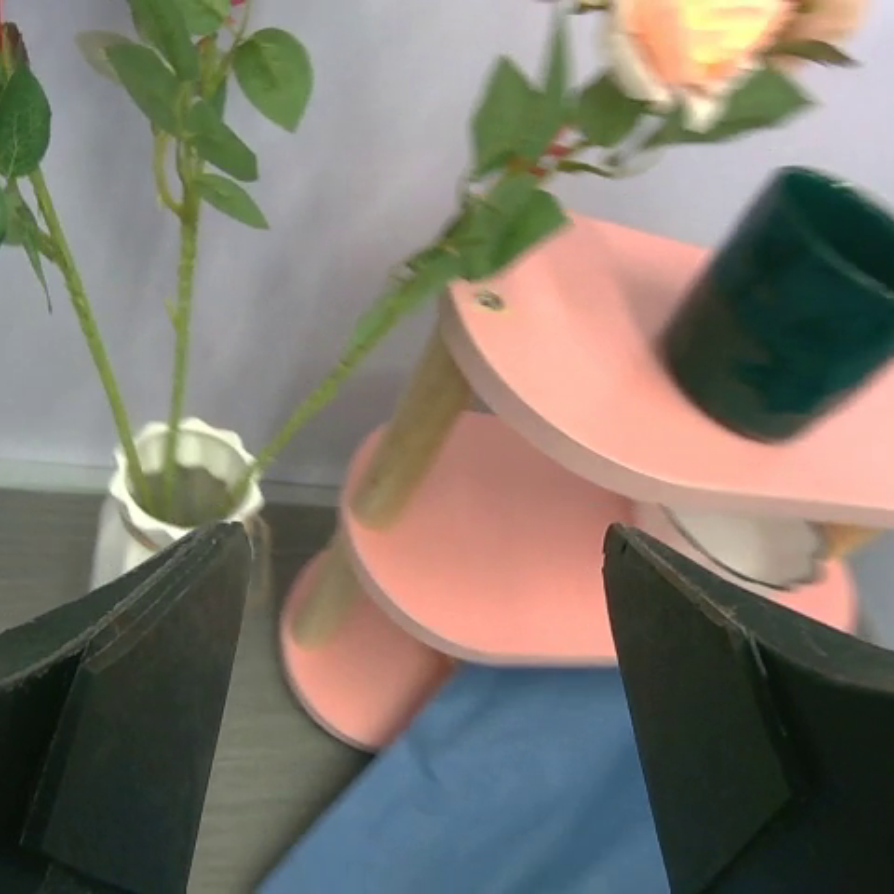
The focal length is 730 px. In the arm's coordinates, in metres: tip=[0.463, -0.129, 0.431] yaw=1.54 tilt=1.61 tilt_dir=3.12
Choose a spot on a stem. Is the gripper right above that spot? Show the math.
Stem: pixel (36, 181)
Going straight down, the gripper lands at: (345, 670)
Error right in the picture ~ -0.128 m
Error up in the picture ~ 0.156 m
Picture right, in the arm's axes = (cos(yaw), sin(yaw)) = (cos(1.54), sin(1.54)) = (0.031, 1.000)
Picture up, in the arm's axes = (-sin(yaw), cos(yaw)) = (-1.000, 0.031)
Move = error right * picture right + error up * picture up = -0.128 * (0.031, 1.000) + 0.156 * (-1.000, 0.031) = (-0.160, -0.123) m
Goal = tip + move = (0.463, -0.129) + (-0.160, -0.123) = (0.303, -0.252) m
Distance to move = sqrt((-0.160)**2 + (-0.123)**2) = 0.202 m
Lined up (within 0.02 m)? 0.202 >= 0.02, so no
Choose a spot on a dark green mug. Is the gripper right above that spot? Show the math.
Dark green mug: pixel (822, 287)
Going straight down, the gripper lands at: (345, 670)
Error right in the picture ~ 0.146 m
Error up in the picture ~ 0.134 m
Picture right, in the arm's axes = (cos(yaw), sin(yaw)) = (cos(1.54), sin(1.54)) = (0.031, 1.000)
Picture up, in the arm's axes = (-sin(yaw), cos(yaw)) = (-1.000, 0.031)
Move = error right * picture right + error up * picture up = 0.146 * (0.031, 1.000) + 0.134 * (-1.000, 0.031) = (-0.129, 0.150) m
Goal = tip + move = (0.463, -0.129) + (-0.129, 0.150) = (0.334, 0.021) m
Distance to move = sqrt((-0.129)**2 + 0.150**2) = 0.198 m
Lined up (within 0.02 m)? 0.198 >= 0.02, so no
